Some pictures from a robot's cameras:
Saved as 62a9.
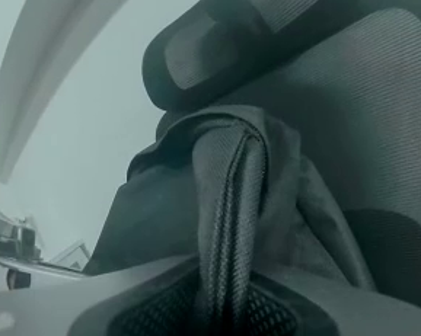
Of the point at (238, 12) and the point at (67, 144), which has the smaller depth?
point at (238, 12)
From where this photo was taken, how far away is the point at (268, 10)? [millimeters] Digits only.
278
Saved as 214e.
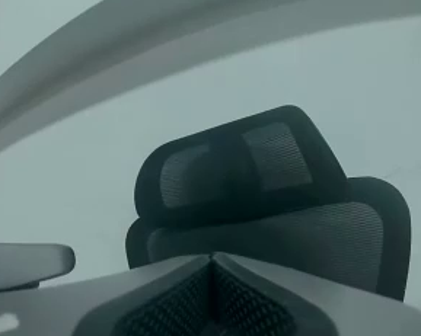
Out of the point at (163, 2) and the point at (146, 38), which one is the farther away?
point at (146, 38)
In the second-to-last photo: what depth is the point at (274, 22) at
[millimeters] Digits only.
280
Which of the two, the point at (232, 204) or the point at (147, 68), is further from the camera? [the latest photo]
point at (147, 68)
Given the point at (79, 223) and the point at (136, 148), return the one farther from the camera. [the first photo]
point at (79, 223)
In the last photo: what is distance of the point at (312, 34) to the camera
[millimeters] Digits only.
441
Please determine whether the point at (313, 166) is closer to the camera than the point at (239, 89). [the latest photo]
yes
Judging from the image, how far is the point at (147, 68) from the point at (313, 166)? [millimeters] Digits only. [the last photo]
493
